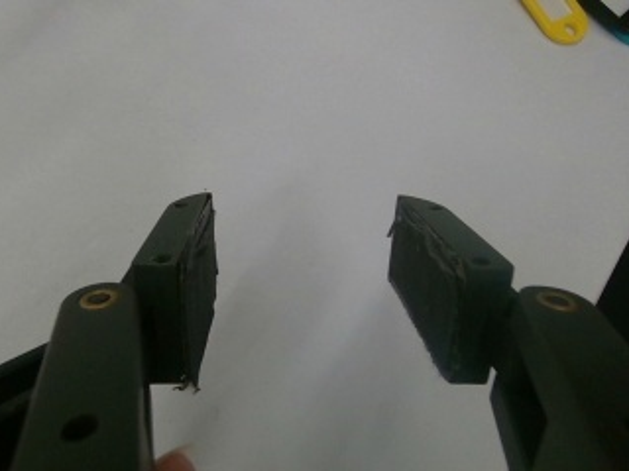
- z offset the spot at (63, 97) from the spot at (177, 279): 3.1 inches
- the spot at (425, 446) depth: 5.6 inches
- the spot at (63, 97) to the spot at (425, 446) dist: 7.0 inches
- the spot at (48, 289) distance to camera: 5.2 inches
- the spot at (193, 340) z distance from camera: 3.2 inches
